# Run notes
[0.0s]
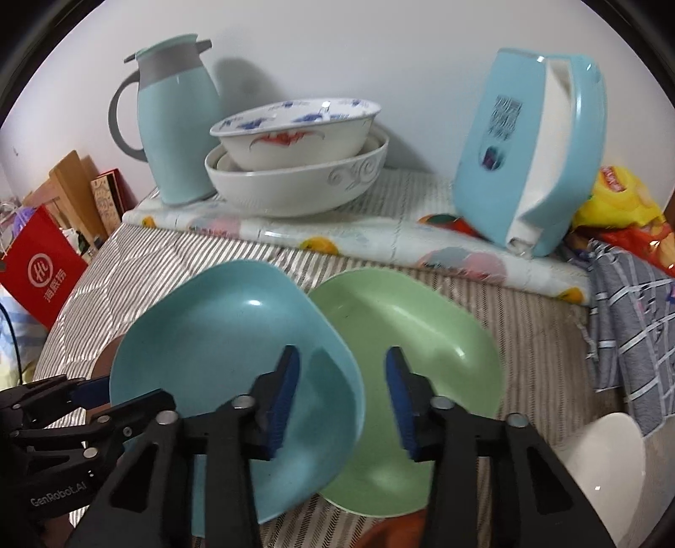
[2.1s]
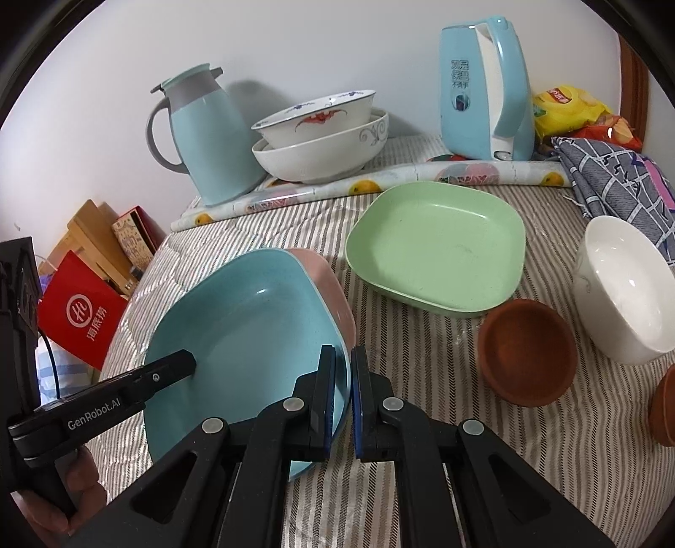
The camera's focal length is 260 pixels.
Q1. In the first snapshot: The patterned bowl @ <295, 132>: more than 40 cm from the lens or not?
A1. no

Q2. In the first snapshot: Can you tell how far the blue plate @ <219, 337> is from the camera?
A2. About 14.6 cm.

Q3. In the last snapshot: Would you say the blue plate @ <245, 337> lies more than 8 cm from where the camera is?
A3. yes

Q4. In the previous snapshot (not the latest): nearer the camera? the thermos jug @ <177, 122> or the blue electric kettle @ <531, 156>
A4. That's the blue electric kettle.

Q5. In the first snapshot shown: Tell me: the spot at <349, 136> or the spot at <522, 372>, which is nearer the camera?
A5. Looks like the spot at <522, 372>.

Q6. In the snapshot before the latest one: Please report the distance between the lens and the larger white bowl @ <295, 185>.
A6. That's 18.8 cm.

